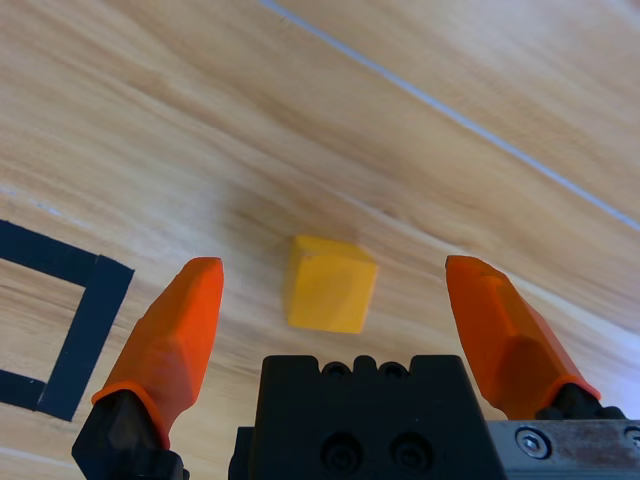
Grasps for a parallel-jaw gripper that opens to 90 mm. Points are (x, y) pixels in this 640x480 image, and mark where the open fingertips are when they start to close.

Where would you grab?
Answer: [[269, 268], [374, 286]]

